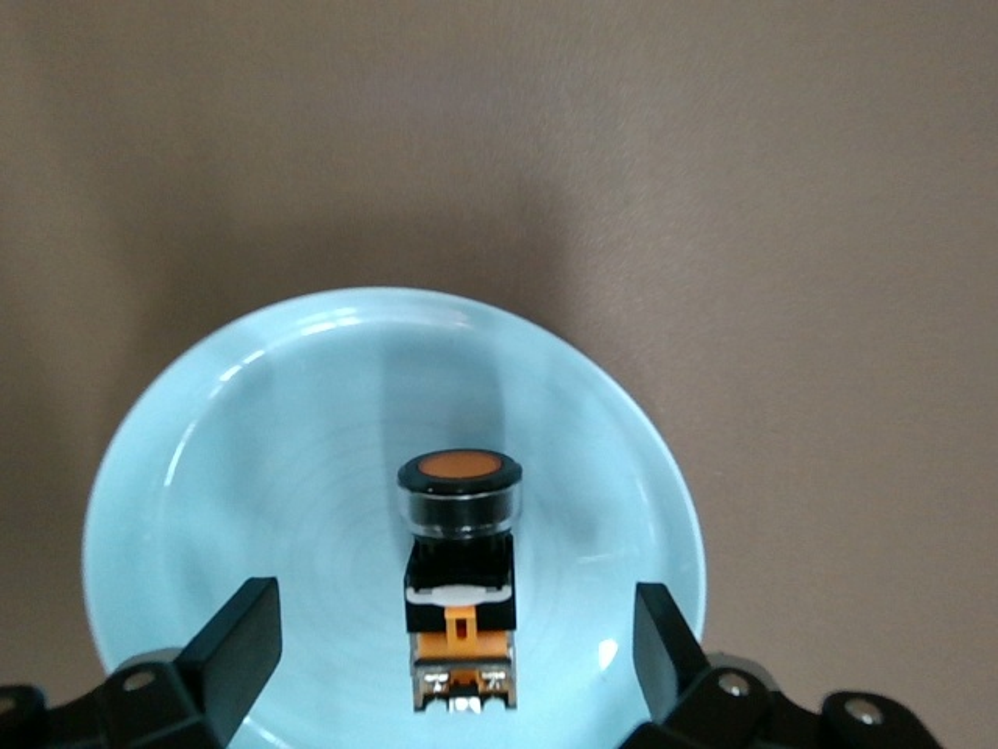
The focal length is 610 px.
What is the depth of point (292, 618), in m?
0.197
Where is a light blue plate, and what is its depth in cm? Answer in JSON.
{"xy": [258, 456], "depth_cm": 18.5}
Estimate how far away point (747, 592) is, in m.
0.197
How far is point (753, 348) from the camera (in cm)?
18.1
